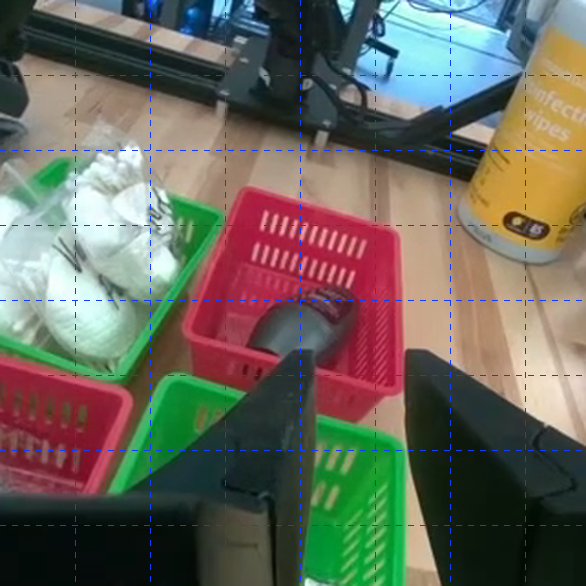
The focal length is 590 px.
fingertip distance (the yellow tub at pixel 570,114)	42.1 cm
